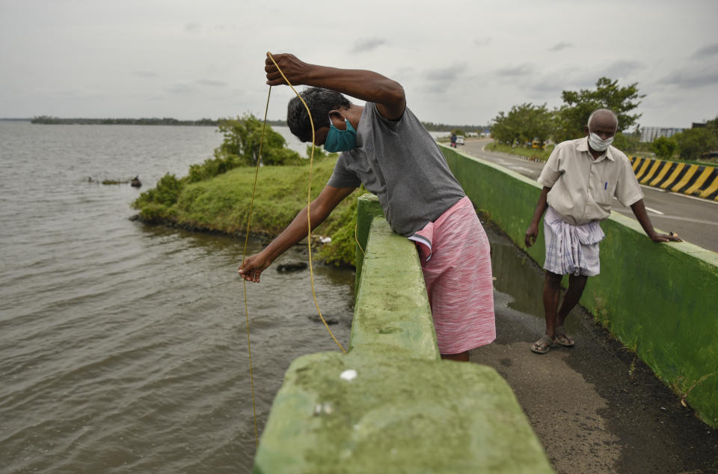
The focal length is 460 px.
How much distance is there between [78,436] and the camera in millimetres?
6590

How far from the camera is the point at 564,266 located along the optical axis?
11.8 feet

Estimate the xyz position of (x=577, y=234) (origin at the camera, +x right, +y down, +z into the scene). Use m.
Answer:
(1.68, -0.02, 3.57)

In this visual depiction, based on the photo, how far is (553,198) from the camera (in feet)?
11.9

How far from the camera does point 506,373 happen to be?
363cm

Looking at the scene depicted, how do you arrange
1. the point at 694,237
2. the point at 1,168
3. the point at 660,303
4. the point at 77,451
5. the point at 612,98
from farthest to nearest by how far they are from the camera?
1. the point at 1,168
2. the point at 612,98
3. the point at 694,237
4. the point at 77,451
5. the point at 660,303

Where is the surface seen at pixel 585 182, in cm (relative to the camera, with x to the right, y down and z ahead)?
(171, -41, 351)

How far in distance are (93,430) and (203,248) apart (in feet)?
32.6

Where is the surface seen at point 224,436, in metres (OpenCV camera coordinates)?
(-1.80, 2.68, 6.23)

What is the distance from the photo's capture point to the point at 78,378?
808cm

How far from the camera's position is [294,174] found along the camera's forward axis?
811 inches

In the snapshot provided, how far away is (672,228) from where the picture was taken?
28.2 ft

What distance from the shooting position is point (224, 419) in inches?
260

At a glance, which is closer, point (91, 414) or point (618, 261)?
point (618, 261)

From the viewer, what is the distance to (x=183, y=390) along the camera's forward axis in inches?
293

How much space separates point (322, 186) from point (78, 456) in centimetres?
1176

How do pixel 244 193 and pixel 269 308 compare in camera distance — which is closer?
pixel 269 308

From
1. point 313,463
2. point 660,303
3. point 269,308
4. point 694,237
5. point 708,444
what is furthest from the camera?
point 269,308

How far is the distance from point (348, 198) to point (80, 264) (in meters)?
8.82

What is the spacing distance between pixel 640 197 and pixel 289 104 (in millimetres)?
2748

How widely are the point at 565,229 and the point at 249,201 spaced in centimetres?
1563

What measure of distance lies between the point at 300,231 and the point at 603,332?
3.19m

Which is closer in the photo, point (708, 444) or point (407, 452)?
point (407, 452)
